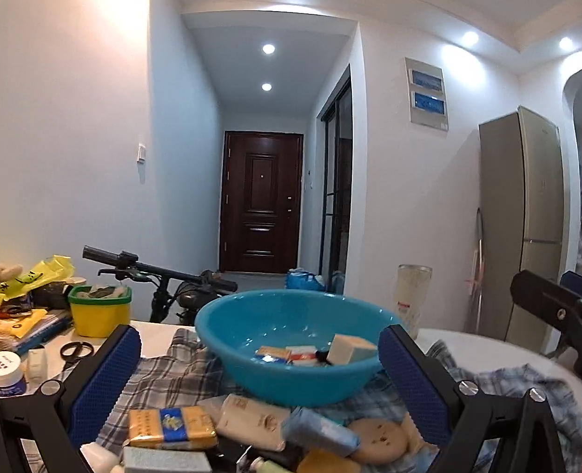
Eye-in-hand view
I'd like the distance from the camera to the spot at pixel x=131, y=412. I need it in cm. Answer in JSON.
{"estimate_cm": 22.2}

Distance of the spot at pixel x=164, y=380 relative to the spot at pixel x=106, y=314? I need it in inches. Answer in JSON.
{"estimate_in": 8.8}

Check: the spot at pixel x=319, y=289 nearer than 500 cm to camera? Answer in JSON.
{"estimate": true}

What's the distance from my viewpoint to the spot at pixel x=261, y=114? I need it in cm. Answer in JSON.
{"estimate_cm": 411.4}

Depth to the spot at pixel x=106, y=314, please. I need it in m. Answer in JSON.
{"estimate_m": 0.460}

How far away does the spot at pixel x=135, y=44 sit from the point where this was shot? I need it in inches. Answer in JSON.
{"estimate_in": 39.0}

